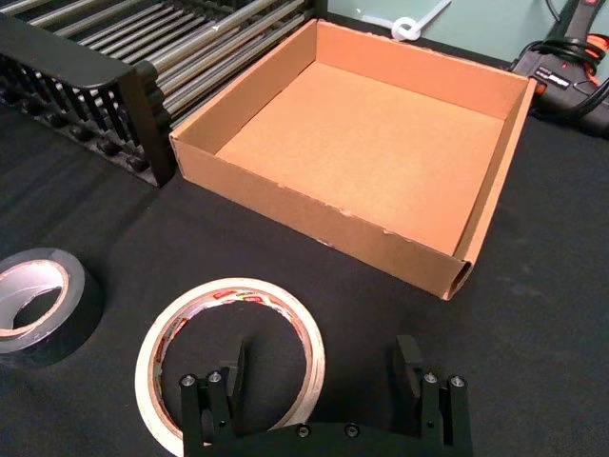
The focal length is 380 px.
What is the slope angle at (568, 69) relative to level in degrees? 42
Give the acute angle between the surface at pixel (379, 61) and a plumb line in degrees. 2
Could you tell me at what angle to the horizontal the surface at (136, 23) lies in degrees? 2
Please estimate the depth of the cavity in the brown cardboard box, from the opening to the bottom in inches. 1.5
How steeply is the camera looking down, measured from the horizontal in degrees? 52
